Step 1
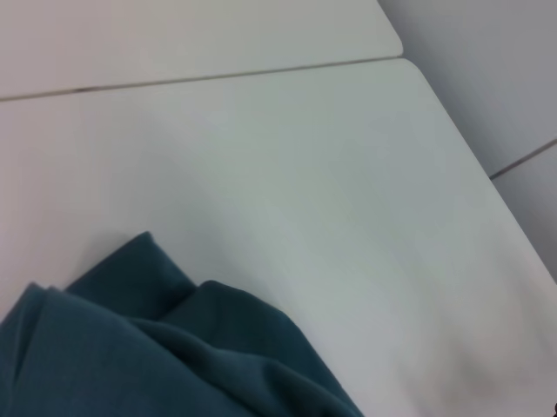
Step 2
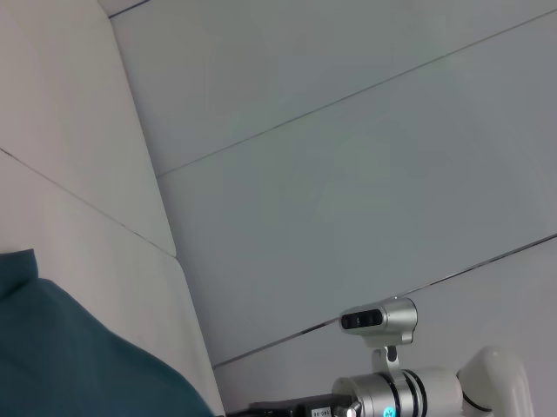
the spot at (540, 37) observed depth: 96.3 cm.
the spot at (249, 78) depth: 106.0 cm.
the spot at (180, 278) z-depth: 92.1 cm.
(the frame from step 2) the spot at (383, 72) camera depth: 100.5 cm.
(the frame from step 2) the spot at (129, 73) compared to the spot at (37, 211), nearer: The spot at (37, 211).
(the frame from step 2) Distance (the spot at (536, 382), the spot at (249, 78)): 73.5 cm.
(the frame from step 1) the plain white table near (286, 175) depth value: 47.0 cm.
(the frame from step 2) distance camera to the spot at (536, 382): 81.1 cm.
